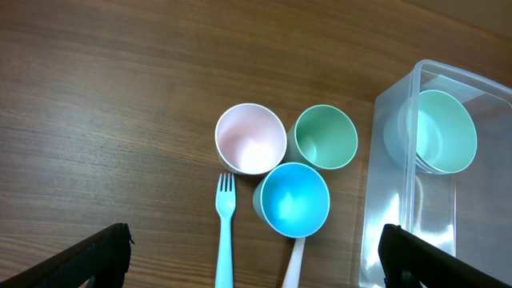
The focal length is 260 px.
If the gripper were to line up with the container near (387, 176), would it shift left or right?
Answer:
Right.
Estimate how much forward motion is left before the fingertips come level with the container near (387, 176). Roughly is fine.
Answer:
22 centimetres.
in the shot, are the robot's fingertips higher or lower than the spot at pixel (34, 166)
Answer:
Lower.
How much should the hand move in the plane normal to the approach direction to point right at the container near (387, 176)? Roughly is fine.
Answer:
Right 17 centimetres, then down 12 centimetres.
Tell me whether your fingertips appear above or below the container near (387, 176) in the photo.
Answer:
Below.
